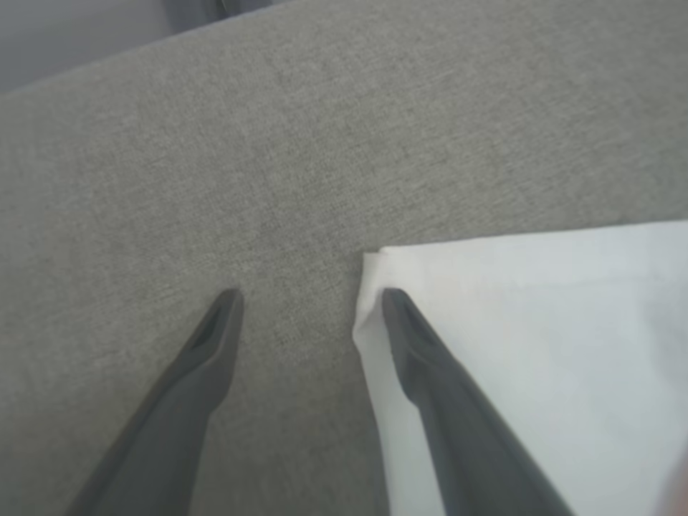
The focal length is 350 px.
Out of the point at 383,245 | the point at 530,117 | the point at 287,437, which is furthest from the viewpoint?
the point at 530,117

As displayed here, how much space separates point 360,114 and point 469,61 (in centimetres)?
4.9

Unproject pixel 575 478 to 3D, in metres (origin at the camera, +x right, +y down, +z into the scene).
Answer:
(0.068, 0.065, 0.102)

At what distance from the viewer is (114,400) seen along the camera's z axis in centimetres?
8.5

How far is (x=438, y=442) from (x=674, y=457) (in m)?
0.100

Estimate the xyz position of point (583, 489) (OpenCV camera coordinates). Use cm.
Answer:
(7.1, 6.8, 10.1)

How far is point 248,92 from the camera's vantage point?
0.118 metres

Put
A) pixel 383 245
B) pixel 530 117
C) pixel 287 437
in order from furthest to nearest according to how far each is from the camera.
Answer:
pixel 530 117 > pixel 383 245 > pixel 287 437

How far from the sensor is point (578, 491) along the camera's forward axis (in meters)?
0.100

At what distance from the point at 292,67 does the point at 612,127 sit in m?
0.119

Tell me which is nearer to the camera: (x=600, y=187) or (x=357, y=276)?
(x=357, y=276)

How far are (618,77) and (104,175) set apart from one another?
0.629 ft

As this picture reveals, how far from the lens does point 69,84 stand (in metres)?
0.113

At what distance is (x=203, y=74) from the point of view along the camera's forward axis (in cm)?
11.9

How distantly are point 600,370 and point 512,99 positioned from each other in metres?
0.097

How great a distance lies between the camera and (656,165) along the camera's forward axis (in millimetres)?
136

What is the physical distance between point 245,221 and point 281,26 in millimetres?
80

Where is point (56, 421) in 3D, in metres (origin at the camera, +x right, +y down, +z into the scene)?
(-0.074, 0.042, 0.082)

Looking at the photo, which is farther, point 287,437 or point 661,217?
point 661,217

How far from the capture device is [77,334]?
0.291ft

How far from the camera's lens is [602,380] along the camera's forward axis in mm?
111

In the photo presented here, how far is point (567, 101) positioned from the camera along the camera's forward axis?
134mm

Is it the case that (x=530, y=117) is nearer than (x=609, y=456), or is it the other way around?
(x=609, y=456)
